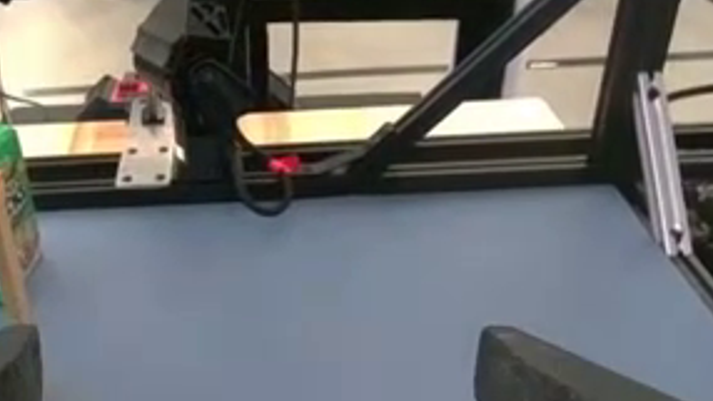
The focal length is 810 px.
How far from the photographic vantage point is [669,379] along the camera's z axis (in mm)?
573

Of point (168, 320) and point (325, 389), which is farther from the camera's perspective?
point (168, 320)

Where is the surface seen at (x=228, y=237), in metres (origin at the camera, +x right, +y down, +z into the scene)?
(-0.111, 0.032, 0.682)

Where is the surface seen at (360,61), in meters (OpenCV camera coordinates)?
(-0.002, -0.479, 2.852)

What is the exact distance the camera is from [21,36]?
3173mm

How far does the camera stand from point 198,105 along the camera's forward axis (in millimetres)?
677

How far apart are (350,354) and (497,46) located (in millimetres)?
292

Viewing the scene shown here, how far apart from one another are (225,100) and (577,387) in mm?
617

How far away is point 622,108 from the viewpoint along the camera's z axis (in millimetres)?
748

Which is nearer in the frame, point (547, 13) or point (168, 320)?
point (168, 320)

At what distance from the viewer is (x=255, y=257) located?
2.175ft

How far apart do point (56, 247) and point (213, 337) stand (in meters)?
0.182

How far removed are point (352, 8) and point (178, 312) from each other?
2.002 ft

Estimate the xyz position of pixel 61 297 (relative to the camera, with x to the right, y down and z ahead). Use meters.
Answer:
(-0.232, 0.077, 0.604)

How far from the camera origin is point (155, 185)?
71.8 cm

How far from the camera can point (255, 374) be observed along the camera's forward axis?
0.548 meters

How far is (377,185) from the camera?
75.1 cm

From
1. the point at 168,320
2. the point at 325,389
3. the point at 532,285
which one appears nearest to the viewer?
the point at 325,389

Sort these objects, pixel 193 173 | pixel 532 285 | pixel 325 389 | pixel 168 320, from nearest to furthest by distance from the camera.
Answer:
pixel 325 389, pixel 168 320, pixel 532 285, pixel 193 173

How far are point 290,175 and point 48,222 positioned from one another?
0.222 meters

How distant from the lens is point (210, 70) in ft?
2.173

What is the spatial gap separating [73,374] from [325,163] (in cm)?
31.0
